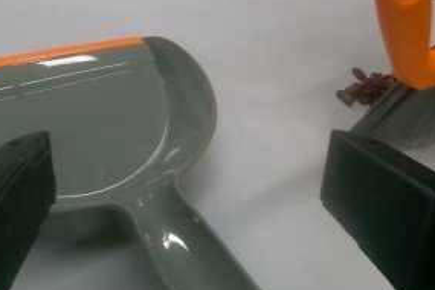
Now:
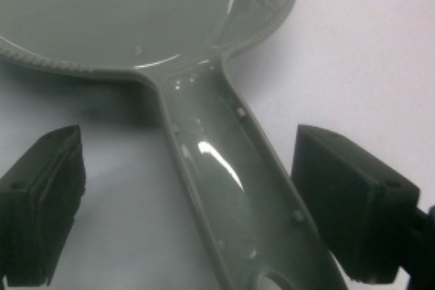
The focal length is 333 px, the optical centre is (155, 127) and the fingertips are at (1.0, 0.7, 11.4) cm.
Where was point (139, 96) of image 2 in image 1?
[109, 217]
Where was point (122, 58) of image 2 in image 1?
[91, 185]
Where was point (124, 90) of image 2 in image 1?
[96, 214]
